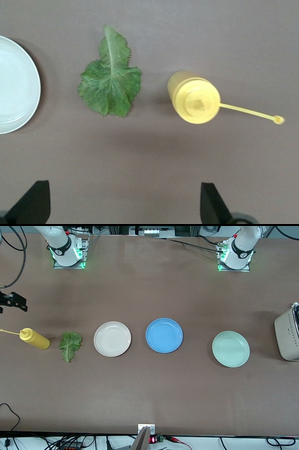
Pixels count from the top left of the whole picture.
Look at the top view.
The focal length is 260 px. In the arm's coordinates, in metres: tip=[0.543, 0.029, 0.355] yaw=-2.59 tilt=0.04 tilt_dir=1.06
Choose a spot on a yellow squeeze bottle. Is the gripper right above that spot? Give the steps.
Yellow squeeze bottle: at (194, 99)
Where the gripper would land: (144, 100)
Offset right in the image ≈ 0.073 m
Offset up in the image ≈ 0.028 m
Image right, in the arm's axes = (cos(yaw), sin(yaw)) = (cos(-2.59), sin(-2.59)) = (-0.852, -0.524)
Image up, in the arm's axes = (-sin(yaw), cos(yaw)) = (0.524, -0.852)
Move = offset right * image right + offset up * image up = 0.073 * (-0.852, -0.524) + 0.028 * (0.524, -0.852) = (-0.048, -0.062) m
Goal = tip + move = (0.543, 0.029) + (-0.048, -0.062) = (0.495, -0.033) m
Distance to move = sqrt((-0.048)^2 + (-0.062)^2) = 0.078 m
Lined up (within 0.02 m)? 0.078 >= 0.02, so no
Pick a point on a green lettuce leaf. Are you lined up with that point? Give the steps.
Green lettuce leaf: at (110, 81)
Where the gripper would land: (144, 100)
Offset right in the image ≈ -0.065 m
Offset up in the image ≈ 0.040 m
Image right, in the arm's axes = (cos(yaw), sin(yaw)) = (cos(-2.59), sin(-2.59)) = (-0.852, -0.524)
Image up, in the arm's axes = (-sin(yaw), cos(yaw)) = (0.524, -0.852)
Move = offset right * image right + offset up * image up = -0.065 * (-0.852, -0.524) + 0.040 * (0.524, -0.852) = (0.076, 0.000) m
Goal = tip + move = (0.543, 0.029) + (0.076, 0.000) = (0.619, 0.029) m
Distance to move = sqrt(0.076^2 + 0.000^2) = 0.076 m
Lined up (within 0.02 m)? 0.076 >= 0.02, so no
